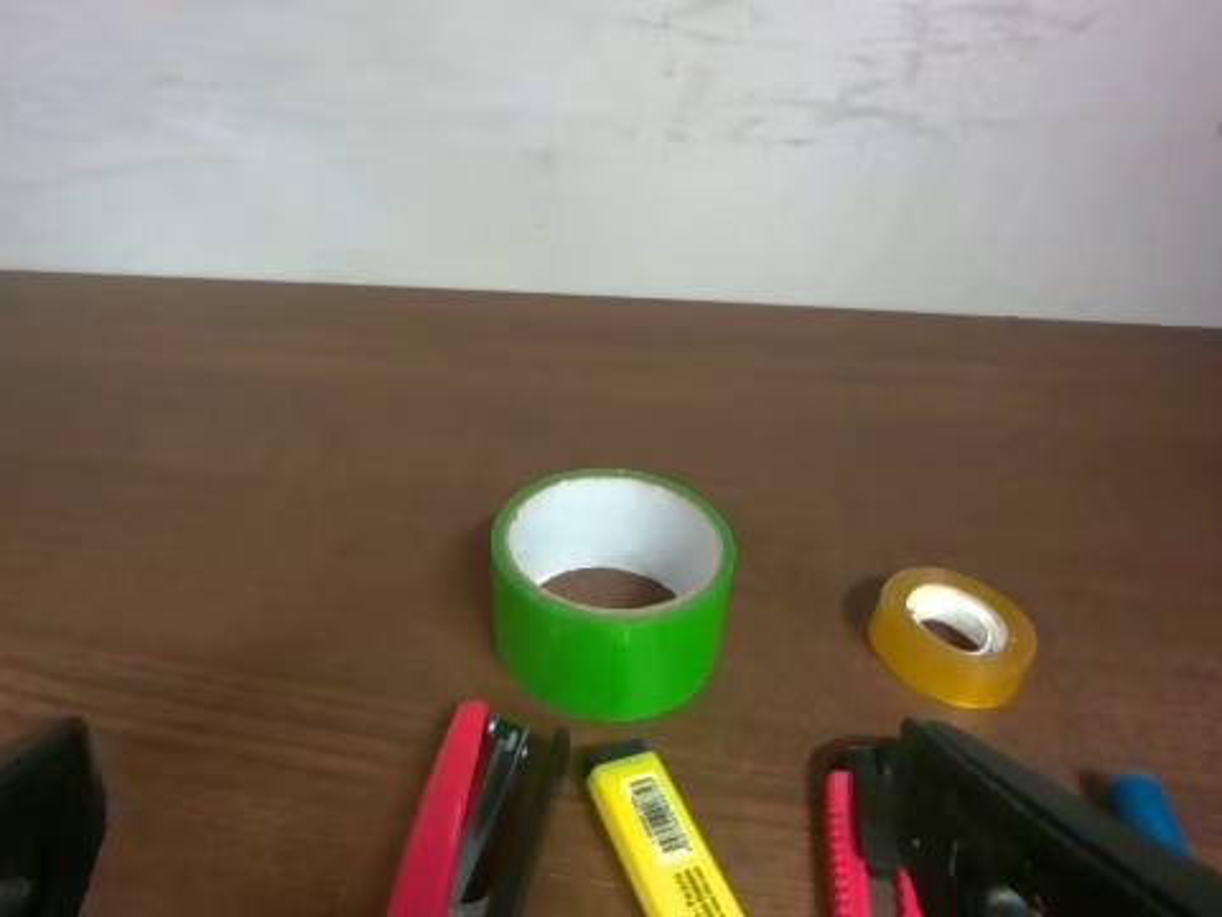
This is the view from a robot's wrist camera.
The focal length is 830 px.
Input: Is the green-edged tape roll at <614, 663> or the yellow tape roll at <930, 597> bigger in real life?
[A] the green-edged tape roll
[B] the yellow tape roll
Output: A
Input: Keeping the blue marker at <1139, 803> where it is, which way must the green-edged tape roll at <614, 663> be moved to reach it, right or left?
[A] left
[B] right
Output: B
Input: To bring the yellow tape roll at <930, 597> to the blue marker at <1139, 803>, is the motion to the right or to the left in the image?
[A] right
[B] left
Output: A
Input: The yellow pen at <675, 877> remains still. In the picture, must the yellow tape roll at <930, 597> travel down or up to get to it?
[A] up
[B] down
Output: B
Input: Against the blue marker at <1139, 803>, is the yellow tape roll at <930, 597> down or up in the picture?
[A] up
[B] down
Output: A
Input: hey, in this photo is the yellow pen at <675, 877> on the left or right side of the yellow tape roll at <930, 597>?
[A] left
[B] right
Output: A
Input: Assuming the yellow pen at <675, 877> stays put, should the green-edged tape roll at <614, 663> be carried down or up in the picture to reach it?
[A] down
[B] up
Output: A
